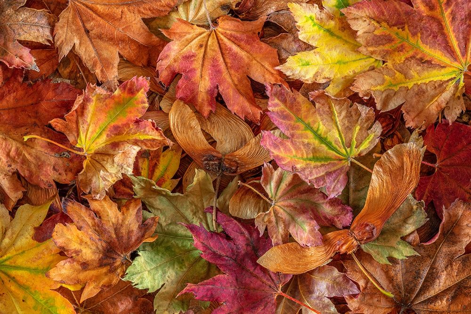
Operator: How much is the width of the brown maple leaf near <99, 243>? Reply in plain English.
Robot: Just about 4.3 centimetres.
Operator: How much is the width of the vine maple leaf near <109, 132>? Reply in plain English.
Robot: Just about 4.6 centimetres.
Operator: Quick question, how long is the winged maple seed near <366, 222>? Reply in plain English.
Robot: Approximately 6.8 centimetres.
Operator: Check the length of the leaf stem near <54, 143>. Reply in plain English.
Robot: Estimated 2.5 centimetres.
